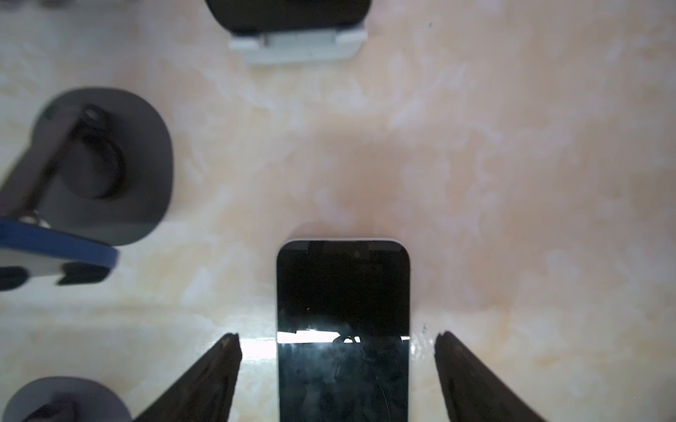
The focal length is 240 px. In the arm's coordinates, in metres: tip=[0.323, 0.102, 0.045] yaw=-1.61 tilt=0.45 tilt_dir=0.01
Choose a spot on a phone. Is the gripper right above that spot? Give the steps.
Phone: at (343, 282)
Going straight down, the gripper lands at: (337, 315)
Offset right in the picture ≈ 0.003 m
Offset up in the picture ≈ 0.016 m
Picture right, in the arm's axes = (cos(yaw), sin(yaw)) = (cos(-1.61), sin(-1.61)) = (-0.039, -0.999)
Picture up, in the arm's axes = (-sin(yaw), cos(yaw)) = (0.999, -0.039)
Move = offset right × picture right + offset up × picture up = 0.003 × (-0.039, -0.999) + 0.016 × (0.999, -0.039) = (0.016, -0.004) m
New position = tip + move = (0.323, 0.102) + (0.016, -0.004) = (0.339, 0.098) m
Length of the move = √(0.016² + (-0.004)²) = 0.016 m
Lined up (within 0.02 m)? 0.016 < 0.02, so yes
